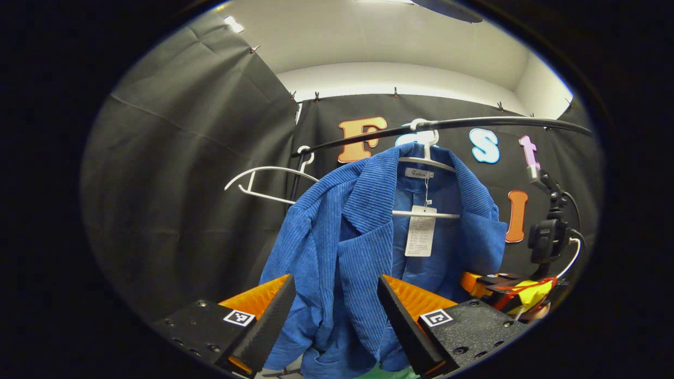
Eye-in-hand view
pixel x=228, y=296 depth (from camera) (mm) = 484
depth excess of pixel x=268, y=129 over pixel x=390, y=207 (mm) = 624
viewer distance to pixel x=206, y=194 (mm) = 485
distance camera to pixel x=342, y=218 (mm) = 224
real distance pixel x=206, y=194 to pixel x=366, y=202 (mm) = 562
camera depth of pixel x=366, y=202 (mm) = 213
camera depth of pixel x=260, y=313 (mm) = 70
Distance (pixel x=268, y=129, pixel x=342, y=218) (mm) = 804
